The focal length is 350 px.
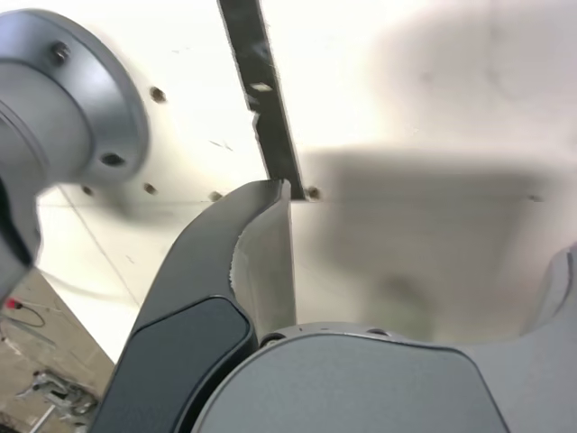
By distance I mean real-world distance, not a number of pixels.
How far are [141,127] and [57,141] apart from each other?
0.044 meters

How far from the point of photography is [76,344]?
7.723 ft

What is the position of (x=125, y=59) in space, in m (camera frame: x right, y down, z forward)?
(-0.087, -0.085, 0.189)

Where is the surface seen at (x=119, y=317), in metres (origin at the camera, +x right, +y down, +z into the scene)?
(-0.174, 0.105, 0.366)

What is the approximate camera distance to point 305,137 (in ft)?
0.612

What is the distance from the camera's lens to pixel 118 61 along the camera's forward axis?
190 mm

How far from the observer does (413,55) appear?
0.150 meters

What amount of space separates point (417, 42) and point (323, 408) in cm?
14.8

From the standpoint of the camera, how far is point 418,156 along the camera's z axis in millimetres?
175

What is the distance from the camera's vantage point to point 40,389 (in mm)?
2675

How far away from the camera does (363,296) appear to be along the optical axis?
24.5 cm

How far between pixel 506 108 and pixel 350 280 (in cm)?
13.7

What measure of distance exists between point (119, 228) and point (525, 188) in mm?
272

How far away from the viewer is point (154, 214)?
10.08 inches

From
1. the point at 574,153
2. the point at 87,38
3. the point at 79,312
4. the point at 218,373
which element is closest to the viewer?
the point at 218,373

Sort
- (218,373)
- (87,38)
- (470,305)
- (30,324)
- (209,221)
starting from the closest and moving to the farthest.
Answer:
(218,373) → (209,221) → (87,38) → (470,305) → (30,324)

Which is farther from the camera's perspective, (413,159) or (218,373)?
(413,159)

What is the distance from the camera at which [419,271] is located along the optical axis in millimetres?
218

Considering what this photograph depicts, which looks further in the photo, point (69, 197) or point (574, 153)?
point (69, 197)

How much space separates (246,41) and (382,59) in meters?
0.064

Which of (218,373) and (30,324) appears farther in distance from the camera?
(30,324)

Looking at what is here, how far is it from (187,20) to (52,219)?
0.724 feet

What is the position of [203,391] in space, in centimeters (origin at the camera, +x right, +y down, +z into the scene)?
(-1.4, 3.0, 5.9)
